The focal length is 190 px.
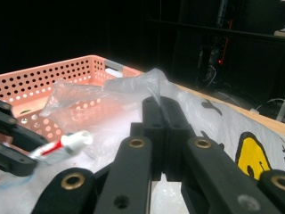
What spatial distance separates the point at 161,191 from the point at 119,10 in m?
1.491

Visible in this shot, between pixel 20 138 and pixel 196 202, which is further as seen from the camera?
pixel 20 138

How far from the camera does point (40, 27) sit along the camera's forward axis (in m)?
1.141

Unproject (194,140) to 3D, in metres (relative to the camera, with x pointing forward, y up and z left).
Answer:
(0.073, -0.013, -0.020)

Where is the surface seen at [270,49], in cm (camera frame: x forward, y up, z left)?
(153.0, 45.9, -102.8)

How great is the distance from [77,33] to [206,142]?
4.770 ft

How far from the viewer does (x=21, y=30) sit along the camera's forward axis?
1073 millimetres

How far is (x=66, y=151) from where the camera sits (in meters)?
0.166

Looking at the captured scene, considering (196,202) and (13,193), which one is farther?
(13,193)

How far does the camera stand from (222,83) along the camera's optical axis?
200.3 cm

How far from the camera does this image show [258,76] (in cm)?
166.4

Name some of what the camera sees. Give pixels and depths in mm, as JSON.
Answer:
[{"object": "tube", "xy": [62, 146], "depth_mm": 166}]

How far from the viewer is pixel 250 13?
5.637ft

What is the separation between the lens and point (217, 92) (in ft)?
6.328

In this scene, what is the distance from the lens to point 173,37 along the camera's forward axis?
1419 mm

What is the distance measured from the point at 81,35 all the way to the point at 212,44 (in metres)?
1.284

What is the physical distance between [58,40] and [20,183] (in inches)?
46.07

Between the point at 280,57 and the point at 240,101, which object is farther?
the point at 240,101
